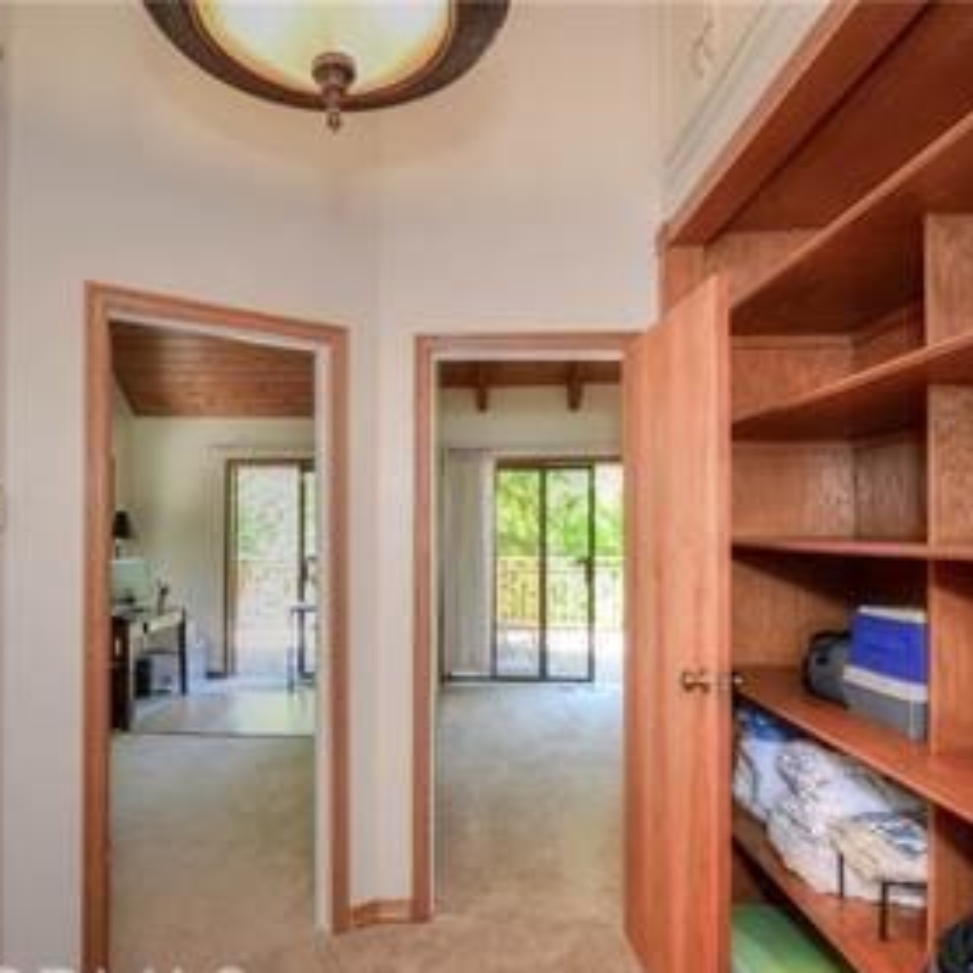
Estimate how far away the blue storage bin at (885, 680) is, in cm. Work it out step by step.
Edges: (912, 606), (906, 736)
True size ≈ 28.7 cm
Size in the image = √((912 - 906)² + (736 - 606)²) = 130 px
Focal length ≈ 770 px
Depth = focal length · true size / size in the image = 770 · 28.7 / 130 = 170.0 cm
